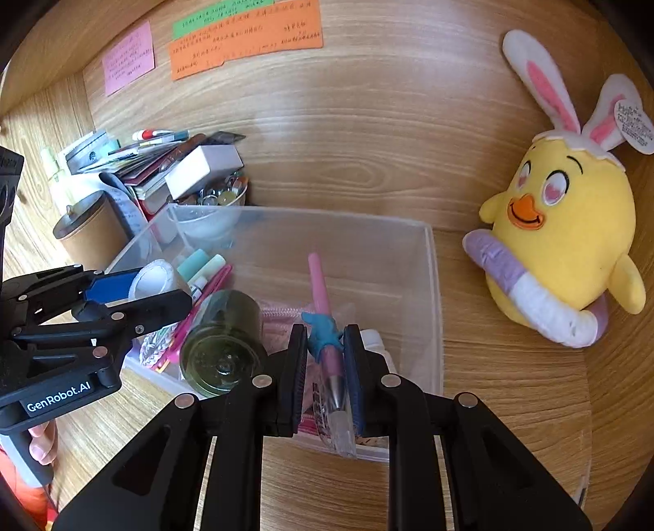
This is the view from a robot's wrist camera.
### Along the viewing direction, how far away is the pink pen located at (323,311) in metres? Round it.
0.14

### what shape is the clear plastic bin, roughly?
rectangular, open-top box

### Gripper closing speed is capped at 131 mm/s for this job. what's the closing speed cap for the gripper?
131 mm/s

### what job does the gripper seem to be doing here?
picking or placing a pen at the bin

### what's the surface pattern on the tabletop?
wood grain

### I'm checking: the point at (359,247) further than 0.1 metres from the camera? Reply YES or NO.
YES

